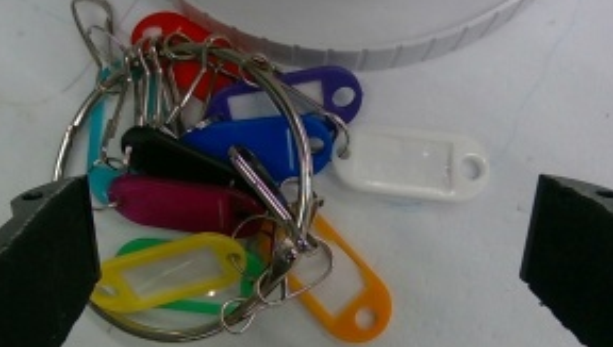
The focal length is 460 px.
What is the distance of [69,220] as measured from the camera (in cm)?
7.8

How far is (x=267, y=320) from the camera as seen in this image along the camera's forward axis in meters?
0.140

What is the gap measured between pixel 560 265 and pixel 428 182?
6.0cm

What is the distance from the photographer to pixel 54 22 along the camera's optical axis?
6.04 inches

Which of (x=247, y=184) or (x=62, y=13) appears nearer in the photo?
(x=247, y=184)

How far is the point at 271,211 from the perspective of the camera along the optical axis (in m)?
0.128

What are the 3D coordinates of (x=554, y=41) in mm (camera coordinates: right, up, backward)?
(78, 42, -155)

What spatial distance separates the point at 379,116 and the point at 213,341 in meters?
0.087

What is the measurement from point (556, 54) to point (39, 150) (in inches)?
6.73

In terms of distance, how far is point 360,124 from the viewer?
15.0cm

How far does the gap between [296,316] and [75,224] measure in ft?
0.260

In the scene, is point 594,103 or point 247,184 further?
point 594,103

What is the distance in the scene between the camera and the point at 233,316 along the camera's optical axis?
0.425ft

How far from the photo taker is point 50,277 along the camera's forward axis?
0.071 metres

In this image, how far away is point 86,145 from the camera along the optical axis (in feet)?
0.483

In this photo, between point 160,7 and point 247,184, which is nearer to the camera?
point 247,184

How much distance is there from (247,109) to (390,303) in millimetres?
72

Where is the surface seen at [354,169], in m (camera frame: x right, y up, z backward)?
(0.014, 0.001, -0.146)

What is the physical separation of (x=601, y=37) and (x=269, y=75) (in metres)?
0.107

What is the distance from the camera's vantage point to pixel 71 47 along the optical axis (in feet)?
0.499

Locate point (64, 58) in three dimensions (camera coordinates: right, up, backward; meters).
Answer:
(-0.083, 0.040, -0.151)
